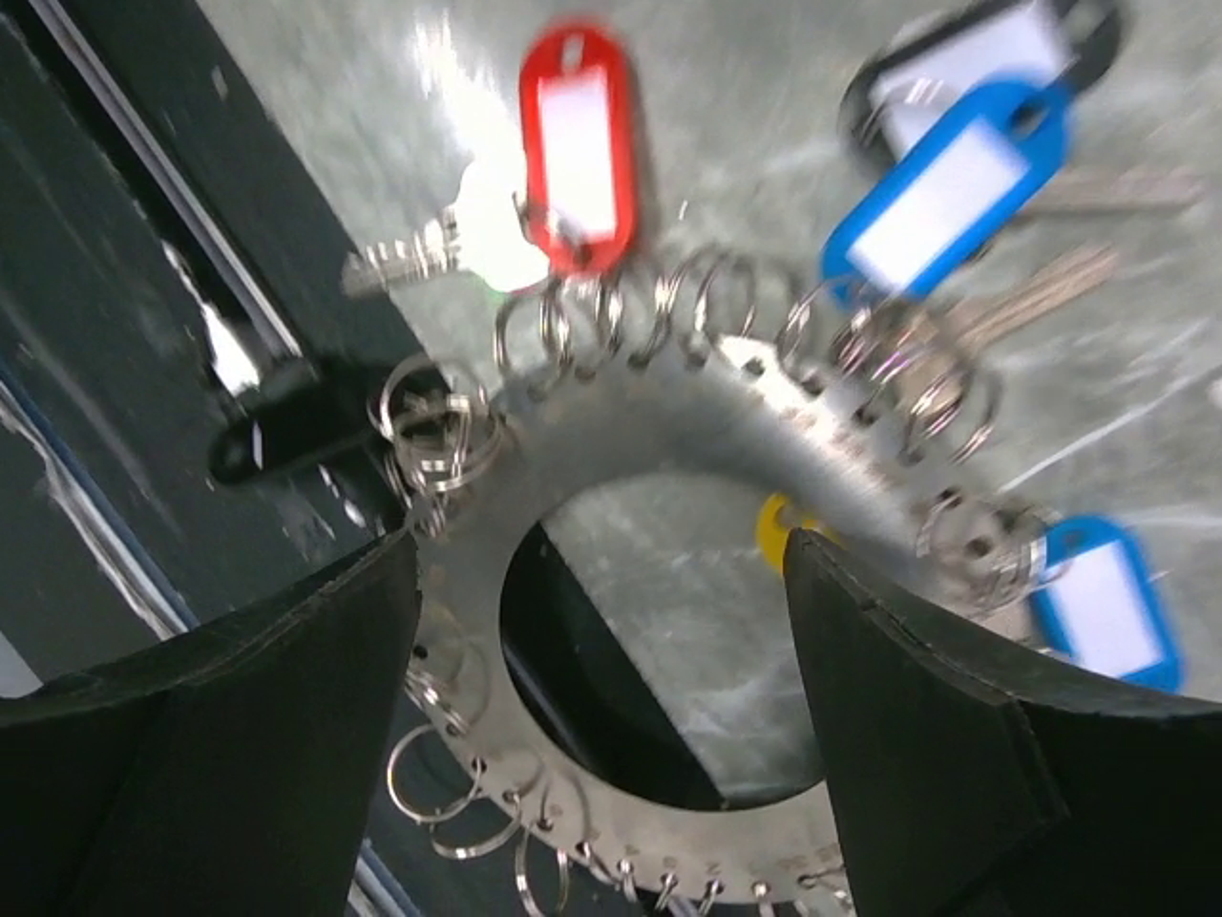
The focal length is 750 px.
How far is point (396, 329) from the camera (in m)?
0.17
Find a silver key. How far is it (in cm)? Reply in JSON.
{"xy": [478, 237], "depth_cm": 16.0}
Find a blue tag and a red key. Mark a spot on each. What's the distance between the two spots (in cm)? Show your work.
Blue tag: at (978, 167), depth ≈ 13.0 cm
Red key: at (575, 90), depth ≈ 14.4 cm
Gap across the image ≈ 7.4 cm
Depth gap = 14.4 − 13.0 = 1.4 cm
Total distance = √(gap across the image² + depth gap²) = √(7.4² + 1.4²) = 7.5 cm
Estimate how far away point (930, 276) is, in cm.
14.1
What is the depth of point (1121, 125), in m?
0.13
